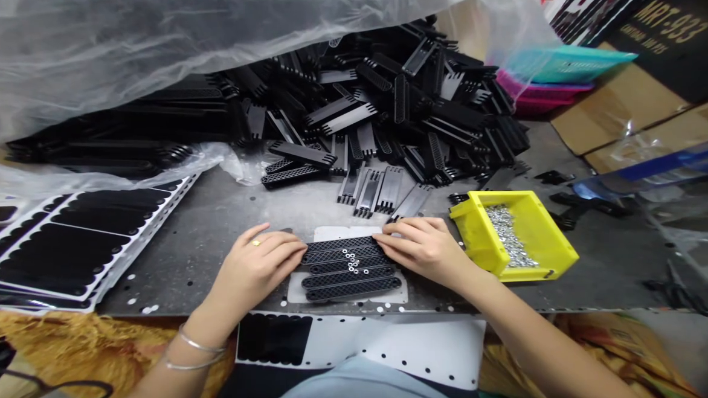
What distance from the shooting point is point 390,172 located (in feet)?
1.327

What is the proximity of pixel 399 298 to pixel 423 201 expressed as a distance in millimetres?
225

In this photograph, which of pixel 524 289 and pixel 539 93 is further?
pixel 539 93

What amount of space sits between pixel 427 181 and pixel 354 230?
0.684ft

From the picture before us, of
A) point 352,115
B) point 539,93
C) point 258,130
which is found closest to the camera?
point 258,130

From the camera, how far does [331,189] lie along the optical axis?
38.5 centimetres

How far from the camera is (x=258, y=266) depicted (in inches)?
7.87

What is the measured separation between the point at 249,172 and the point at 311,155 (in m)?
0.140

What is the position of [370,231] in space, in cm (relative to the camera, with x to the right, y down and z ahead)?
(2.8, 7.6, 34.7)

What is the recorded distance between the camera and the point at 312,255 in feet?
0.917

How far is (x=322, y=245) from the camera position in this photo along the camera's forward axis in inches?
11.38

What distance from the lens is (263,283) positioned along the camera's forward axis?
206 millimetres

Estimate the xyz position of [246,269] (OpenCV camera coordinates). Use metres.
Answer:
(-0.117, 0.101, 0.195)

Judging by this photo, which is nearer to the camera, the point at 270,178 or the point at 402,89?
the point at 270,178

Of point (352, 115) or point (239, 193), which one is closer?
point (239, 193)

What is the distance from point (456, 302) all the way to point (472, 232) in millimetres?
147

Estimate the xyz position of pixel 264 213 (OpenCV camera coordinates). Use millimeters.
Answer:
(-165, 35, 338)

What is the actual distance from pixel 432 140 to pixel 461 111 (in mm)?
108

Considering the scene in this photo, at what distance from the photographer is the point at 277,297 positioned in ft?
0.889

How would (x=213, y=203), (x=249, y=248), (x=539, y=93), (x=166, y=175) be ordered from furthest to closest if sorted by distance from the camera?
1. (x=539, y=93)
2. (x=213, y=203)
3. (x=166, y=175)
4. (x=249, y=248)

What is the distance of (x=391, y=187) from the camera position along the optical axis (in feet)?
1.272

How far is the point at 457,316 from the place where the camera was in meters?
0.322

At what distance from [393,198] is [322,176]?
0.155 metres
